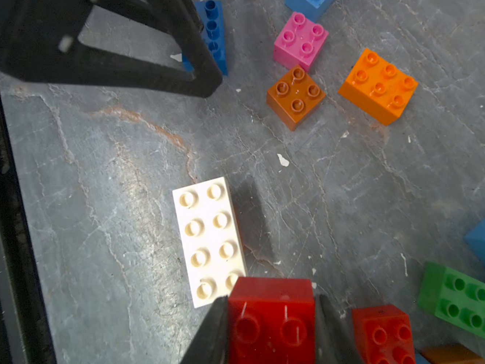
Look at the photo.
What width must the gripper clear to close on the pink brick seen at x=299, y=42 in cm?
3.2 centimeters
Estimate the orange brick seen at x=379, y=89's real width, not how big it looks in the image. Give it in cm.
4.7 centimeters
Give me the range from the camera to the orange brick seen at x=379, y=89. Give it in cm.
18.4 centimeters
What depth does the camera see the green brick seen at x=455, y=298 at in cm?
16.4 centimeters
